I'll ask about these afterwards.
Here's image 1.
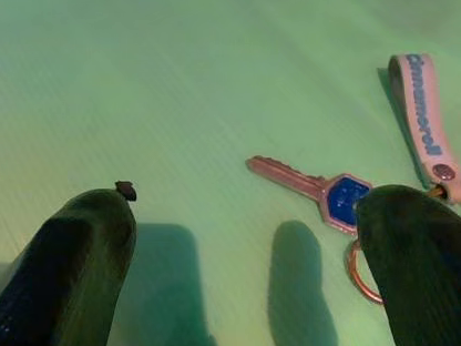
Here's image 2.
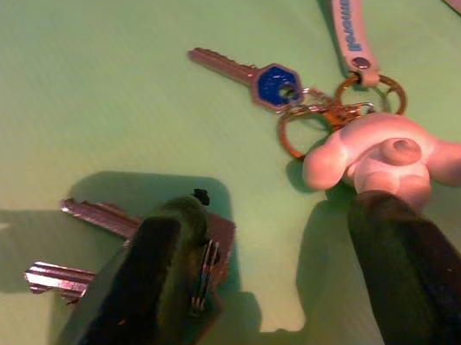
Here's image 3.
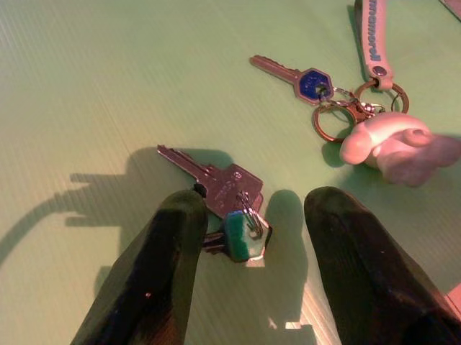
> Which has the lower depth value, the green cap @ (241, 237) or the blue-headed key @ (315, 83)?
The green cap
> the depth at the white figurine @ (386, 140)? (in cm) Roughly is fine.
13 centimetres
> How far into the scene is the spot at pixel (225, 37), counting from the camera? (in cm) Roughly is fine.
18 centimetres
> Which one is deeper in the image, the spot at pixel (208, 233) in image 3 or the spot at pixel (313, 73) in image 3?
The spot at pixel (313, 73) in image 3
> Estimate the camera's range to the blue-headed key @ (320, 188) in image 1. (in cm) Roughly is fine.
17 centimetres
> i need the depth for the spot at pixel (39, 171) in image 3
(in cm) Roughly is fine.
13 centimetres
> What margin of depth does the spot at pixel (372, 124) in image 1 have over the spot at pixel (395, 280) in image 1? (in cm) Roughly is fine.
10 centimetres
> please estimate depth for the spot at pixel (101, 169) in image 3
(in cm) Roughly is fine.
14 centimetres
